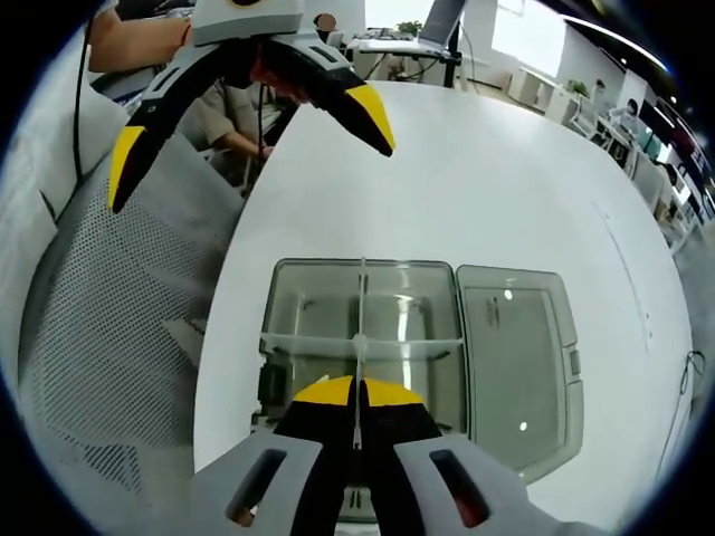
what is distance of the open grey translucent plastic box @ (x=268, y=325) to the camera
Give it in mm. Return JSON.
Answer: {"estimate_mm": 129}
